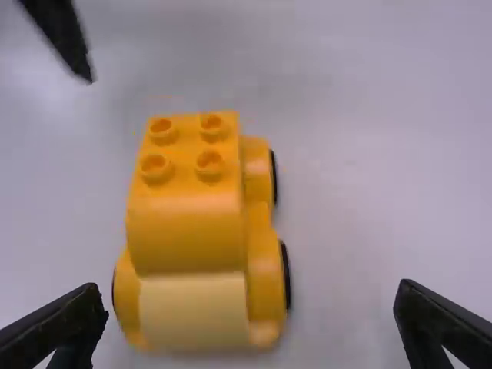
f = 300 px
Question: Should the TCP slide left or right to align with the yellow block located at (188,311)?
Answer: left

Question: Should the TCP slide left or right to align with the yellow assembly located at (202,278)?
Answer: left

